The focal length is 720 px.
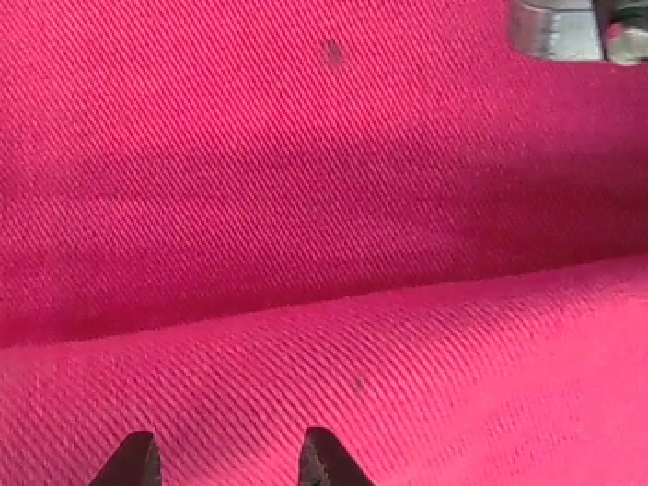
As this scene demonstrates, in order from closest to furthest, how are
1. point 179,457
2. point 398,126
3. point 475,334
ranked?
point 179,457 → point 475,334 → point 398,126

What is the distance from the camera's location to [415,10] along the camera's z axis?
17.7 centimetres

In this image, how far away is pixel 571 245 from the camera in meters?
0.19

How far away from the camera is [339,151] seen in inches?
7.09

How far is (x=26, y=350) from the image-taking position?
0.14 meters

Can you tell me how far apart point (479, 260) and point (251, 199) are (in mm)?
60

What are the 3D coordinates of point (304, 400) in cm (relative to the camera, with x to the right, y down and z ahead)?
(-0.4, 2.9, 13.5)

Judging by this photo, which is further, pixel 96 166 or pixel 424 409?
pixel 96 166

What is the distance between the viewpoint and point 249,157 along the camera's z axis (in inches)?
6.98

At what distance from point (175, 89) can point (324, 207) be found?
0.154 feet

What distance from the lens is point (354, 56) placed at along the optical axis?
177mm

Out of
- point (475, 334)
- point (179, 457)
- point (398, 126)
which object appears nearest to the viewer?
point (179, 457)

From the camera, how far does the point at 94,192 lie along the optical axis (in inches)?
6.83

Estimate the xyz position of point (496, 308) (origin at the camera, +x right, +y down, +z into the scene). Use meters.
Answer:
(0.035, 0.014, 0.158)

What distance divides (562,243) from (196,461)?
0.11 metres

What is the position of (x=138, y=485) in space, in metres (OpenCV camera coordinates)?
(-0.020, 0.026, 0.076)

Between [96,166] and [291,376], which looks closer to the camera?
[291,376]

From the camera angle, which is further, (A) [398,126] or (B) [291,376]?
(A) [398,126]

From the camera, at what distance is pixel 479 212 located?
0.618ft

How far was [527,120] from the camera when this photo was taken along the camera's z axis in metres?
0.18

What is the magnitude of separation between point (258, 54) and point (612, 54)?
9.9 centimetres

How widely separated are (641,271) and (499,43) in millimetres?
62

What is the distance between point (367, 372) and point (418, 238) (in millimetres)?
54
